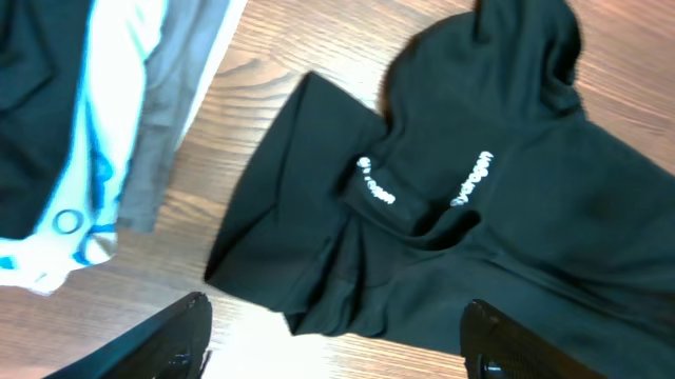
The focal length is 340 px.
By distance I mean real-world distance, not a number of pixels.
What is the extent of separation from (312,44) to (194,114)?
0.112m

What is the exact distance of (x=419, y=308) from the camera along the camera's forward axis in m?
0.317

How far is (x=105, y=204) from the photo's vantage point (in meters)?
0.202

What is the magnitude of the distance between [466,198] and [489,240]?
54 mm

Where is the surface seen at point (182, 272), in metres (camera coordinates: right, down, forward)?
(-0.129, 0.067, 0.281)

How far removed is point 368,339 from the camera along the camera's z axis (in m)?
0.327

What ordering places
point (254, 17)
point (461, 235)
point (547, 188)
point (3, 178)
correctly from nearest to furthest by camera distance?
point (3, 178), point (254, 17), point (461, 235), point (547, 188)

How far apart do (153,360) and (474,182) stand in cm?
31.4

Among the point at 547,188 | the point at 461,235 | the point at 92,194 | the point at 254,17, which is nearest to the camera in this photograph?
the point at 92,194

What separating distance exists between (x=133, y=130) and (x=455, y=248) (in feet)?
0.845

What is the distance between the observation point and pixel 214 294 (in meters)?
0.289

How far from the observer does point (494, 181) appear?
338 millimetres

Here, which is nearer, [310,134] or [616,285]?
[310,134]

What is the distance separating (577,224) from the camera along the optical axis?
368mm

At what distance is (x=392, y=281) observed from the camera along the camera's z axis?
0.954 feet

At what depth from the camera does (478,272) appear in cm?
34.4

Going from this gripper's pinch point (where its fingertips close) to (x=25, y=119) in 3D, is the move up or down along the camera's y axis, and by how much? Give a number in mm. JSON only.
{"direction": "up", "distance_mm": 68}

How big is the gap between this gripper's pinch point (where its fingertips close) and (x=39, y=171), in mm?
170

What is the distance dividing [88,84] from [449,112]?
27.1 cm

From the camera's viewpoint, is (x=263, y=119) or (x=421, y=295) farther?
(x=421, y=295)

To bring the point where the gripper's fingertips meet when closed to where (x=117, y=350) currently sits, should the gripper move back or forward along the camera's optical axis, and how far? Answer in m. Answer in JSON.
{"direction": "back", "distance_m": 0.034}

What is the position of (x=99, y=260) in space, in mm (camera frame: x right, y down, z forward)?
(-144, 42, 204)

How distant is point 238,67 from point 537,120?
285mm

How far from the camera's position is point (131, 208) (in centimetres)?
21.7

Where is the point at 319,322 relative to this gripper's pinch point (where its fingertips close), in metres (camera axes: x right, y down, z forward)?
(-0.015, 0.073, 0.181)

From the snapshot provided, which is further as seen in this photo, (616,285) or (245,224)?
(616,285)

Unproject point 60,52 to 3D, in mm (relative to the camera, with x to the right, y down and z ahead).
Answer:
(-132, -66, 161)
